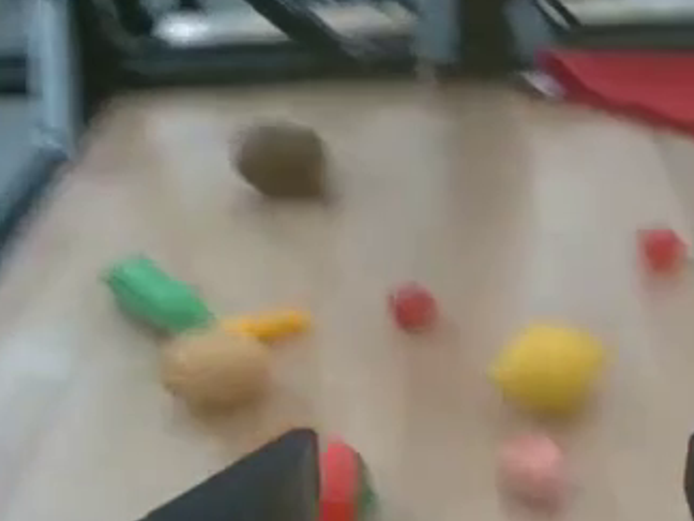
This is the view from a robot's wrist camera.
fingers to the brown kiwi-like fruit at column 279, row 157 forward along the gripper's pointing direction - 0.411 m
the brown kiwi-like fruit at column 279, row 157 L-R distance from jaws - 0.129 m to the left
